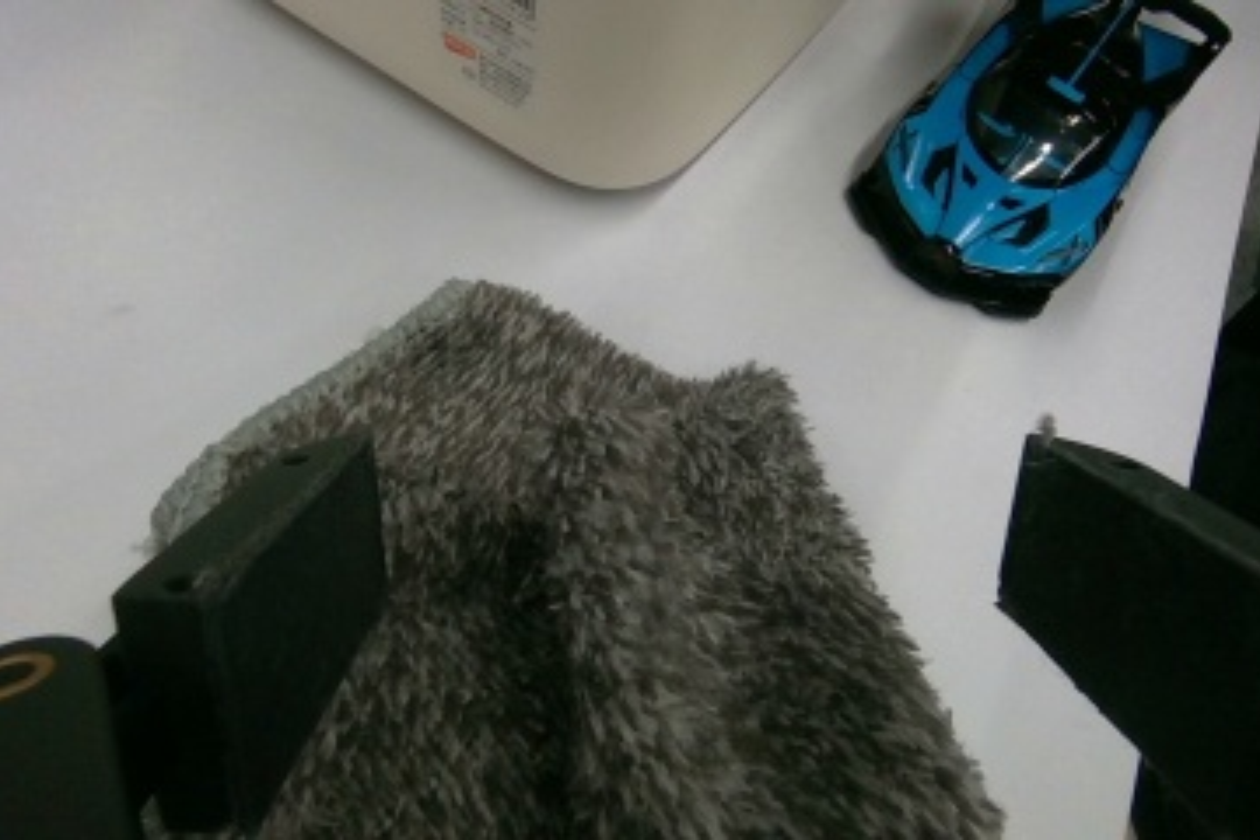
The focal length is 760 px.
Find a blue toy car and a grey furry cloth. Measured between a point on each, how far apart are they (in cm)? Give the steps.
Blue toy car: pixel (985, 197), depth ~ 21.5 cm
Grey furry cloth: pixel (635, 673), depth ~ 9.8 cm
Offset in the image plane ~ 13.9 cm
Depth offset = 21.5 - 9.8 = 11.7 cm
Total distance = sqrt(offset in the image plane**2 + depth offset**2) = sqrt(13.9**2 + 11.7**2) = 18.2 cm
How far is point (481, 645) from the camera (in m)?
0.12
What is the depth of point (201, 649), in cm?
6.0
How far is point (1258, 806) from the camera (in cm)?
6.5
